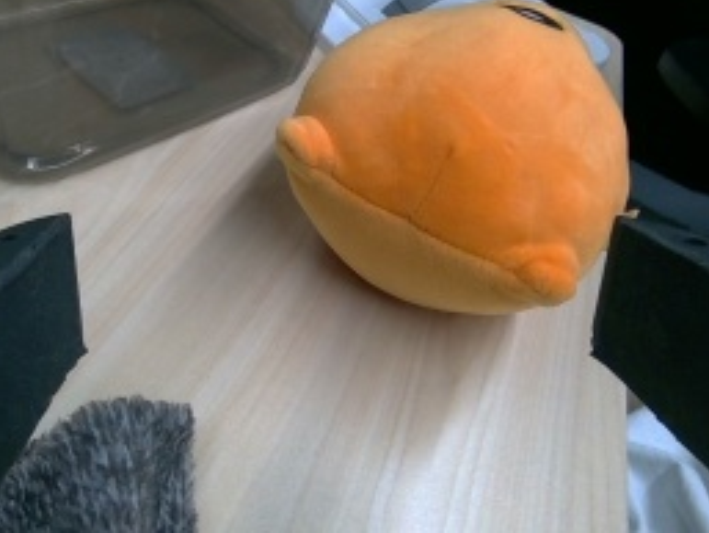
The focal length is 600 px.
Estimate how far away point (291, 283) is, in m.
0.246
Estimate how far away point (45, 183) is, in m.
0.256
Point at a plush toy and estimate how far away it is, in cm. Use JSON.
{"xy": [464, 153], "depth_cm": 18.9}
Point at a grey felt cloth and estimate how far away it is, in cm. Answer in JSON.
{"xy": [100, 473], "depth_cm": 15.0}
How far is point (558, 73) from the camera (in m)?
0.203
